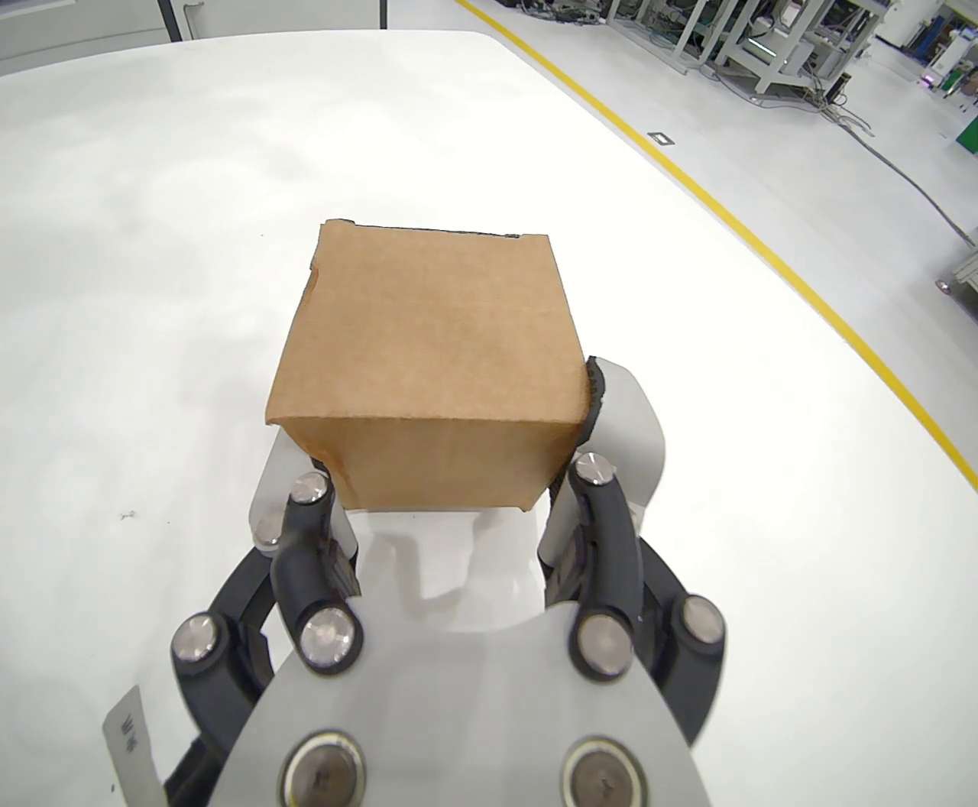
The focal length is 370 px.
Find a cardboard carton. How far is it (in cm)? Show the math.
Location: (426, 345)
Opposite edges: (280, 360), (588, 382)
Apparent size = √((588 − 280)² + (382 − 360)²) = 309 px
Real size ≈ 8.0 cm
Distance = focal length × real size ÷ apparent size = 370 × 8.0 ÷ 309 = 9.6 cm
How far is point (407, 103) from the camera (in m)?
0.36
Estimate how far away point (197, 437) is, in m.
0.17
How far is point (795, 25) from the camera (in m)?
2.23
